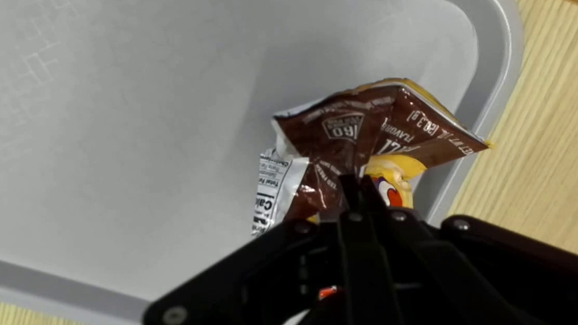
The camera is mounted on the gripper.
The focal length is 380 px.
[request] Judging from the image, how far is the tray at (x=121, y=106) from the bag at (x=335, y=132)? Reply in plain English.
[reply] My estimate is 5.8 in.
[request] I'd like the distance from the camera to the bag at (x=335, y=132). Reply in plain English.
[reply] About 6.4 in.
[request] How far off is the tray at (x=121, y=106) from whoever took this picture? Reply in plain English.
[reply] About 9.4 in from the camera.
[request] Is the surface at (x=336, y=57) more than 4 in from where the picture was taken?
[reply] yes
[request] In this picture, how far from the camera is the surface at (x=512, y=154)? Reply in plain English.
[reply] Somewhere near 10.6 in.
